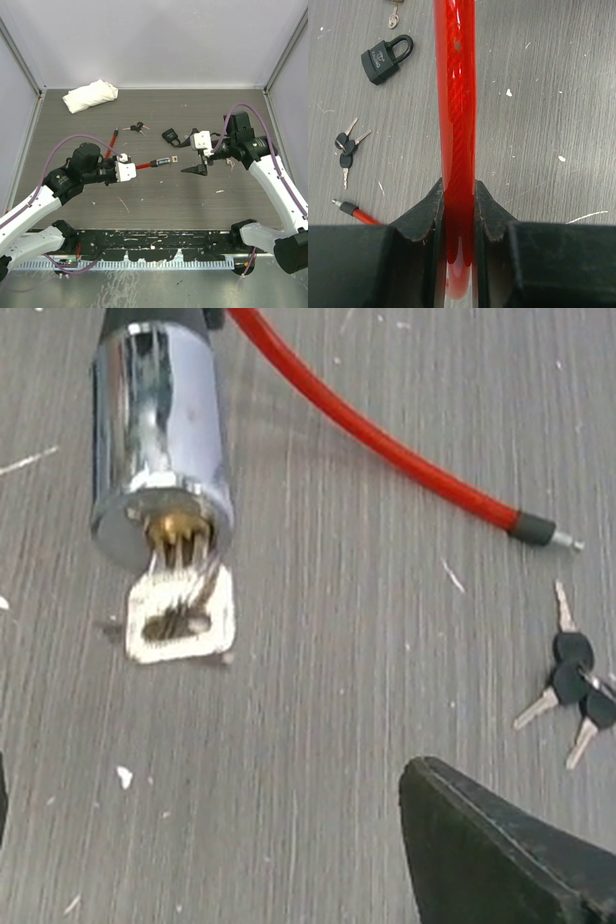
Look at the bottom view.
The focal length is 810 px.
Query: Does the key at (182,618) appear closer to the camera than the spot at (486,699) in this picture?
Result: Yep.
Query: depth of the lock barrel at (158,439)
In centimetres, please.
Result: The lock barrel at (158,439) sits about 13.3 cm away.
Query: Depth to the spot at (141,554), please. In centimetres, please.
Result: Close to 13.8 cm.
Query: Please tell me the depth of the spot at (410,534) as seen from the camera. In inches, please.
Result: 20.2 in from the camera.
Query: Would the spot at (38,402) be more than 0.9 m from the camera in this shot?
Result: Nope.
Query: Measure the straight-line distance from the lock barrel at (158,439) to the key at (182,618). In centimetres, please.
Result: It's about 3.0 cm.
